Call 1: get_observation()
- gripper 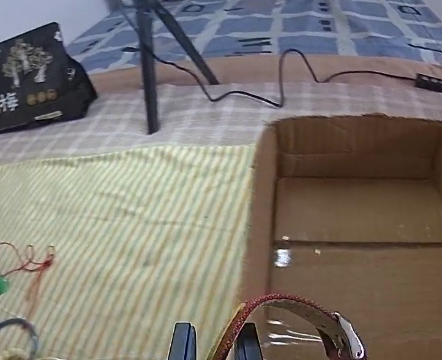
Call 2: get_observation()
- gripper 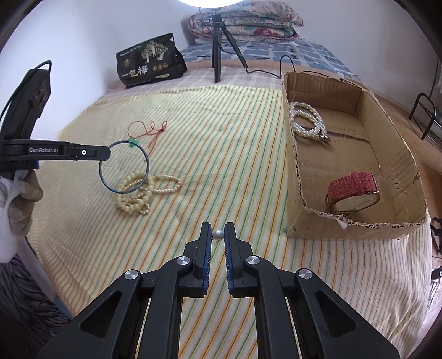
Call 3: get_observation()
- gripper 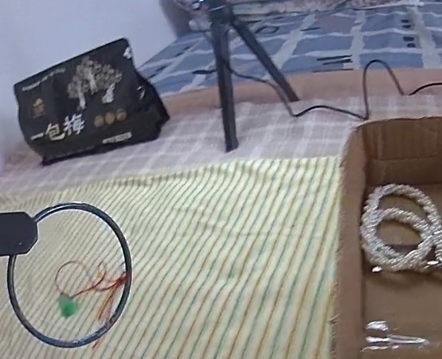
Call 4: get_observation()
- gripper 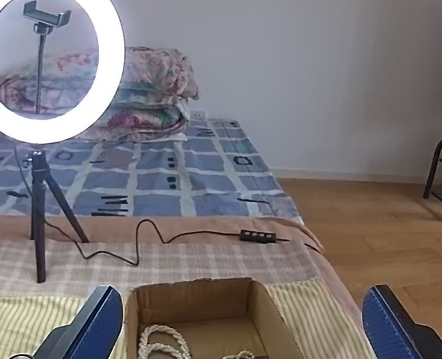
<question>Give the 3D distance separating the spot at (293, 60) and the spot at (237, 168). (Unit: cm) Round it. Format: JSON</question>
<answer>{"result_cm": 85}</answer>
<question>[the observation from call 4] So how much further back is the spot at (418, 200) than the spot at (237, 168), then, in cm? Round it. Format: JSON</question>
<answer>{"result_cm": 66}</answer>
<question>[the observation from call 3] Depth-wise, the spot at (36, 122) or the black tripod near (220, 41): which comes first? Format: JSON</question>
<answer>{"result": "black tripod near (220, 41)"}</answer>
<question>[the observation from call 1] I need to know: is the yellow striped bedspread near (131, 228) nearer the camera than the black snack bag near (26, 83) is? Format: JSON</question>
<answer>{"result": true}</answer>
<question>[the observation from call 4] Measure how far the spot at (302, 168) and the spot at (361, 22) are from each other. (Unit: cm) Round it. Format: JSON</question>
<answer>{"result_cm": 84}</answer>
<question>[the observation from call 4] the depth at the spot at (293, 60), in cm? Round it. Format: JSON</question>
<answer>{"result_cm": 171}</answer>
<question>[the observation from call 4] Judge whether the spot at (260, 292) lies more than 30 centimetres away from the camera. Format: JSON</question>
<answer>{"result": true}</answer>
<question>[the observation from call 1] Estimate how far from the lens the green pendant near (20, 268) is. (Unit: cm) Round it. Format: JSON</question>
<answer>{"result_cm": 32}</answer>
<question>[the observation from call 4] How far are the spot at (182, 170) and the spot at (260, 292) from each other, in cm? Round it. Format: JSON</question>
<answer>{"result_cm": 65}</answer>
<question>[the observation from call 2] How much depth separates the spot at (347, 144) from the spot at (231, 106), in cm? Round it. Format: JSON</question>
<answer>{"result_cm": 9}</answer>
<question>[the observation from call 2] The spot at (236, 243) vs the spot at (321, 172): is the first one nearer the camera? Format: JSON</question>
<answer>{"result": true}</answer>
